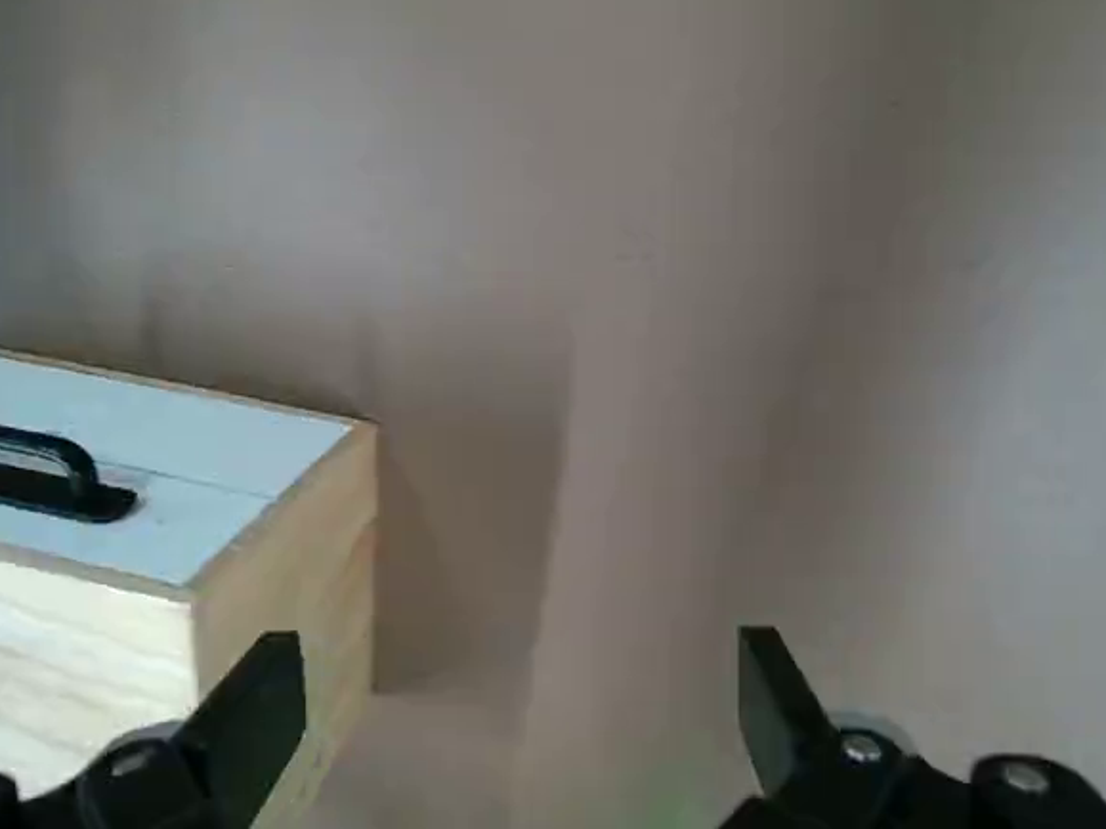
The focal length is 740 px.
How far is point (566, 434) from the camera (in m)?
0.504
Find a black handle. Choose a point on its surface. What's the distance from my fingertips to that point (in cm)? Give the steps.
Where the fingertips would meet: pixel (527, 633), depth ≈ 15.6 cm
Black handle: pixel (75, 495), depth ≈ 38.8 cm
Forward = object depth - fingertip depth = 38.8 - 15.6 = 23.2 cm
Right of the fingertips ≈ -25.2 cm
Down from the fingertips ≈ 1.0 cm
Straight-line distance = √(forward² + right² + down²) = √(23.2² + (-25.2)² + 1.0²) = 34.3 cm
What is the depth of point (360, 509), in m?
0.523
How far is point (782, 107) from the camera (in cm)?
41.0
